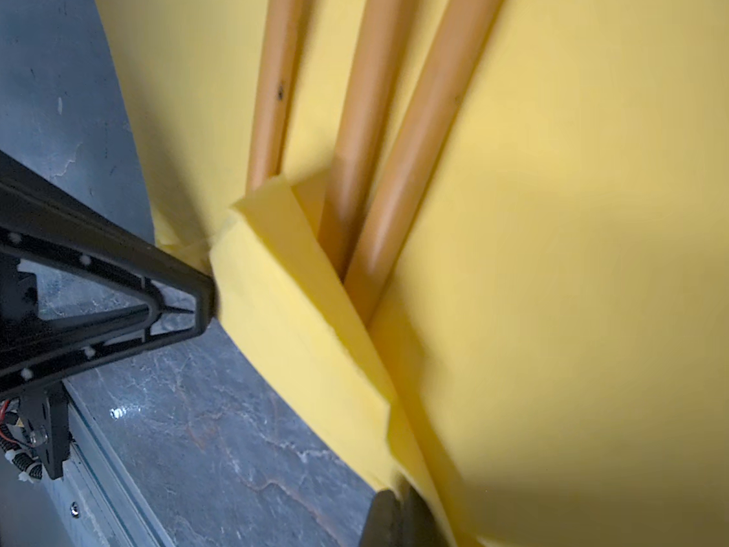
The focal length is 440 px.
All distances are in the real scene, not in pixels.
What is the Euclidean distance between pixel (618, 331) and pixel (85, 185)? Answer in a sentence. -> The vector from pixel (618, 331) to pixel (85, 185) has a length of 22.6 centimetres.
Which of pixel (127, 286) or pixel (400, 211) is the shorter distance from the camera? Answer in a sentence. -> Weighing pixel (127, 286) against pixel (400, 211) for camera distance, the nearer is pixel (400, 211).
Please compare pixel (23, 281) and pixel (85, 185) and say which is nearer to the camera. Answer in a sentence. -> Measured from the camera, the closer of pixel (23, 281) and pixel (85, 185) is pixel (23, 281).
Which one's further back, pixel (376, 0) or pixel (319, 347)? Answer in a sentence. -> Between pixel (319, 347) and pixel (376, 0), the one that lies farther from the camera is pixel (319, 347).
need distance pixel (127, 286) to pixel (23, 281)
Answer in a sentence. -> Taking depth into account, pixel (127, 286) and pixel (23, 281) are 5.1 centimetres apart.
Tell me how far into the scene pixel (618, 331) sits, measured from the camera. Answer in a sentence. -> From the lens, pixel (618, 331) is about 6.2 centimetres away.
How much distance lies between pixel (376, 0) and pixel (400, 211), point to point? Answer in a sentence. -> The Euclidean distance from pixel (376, 0) to pixel (400, 211) measures 3.4 centimetres.
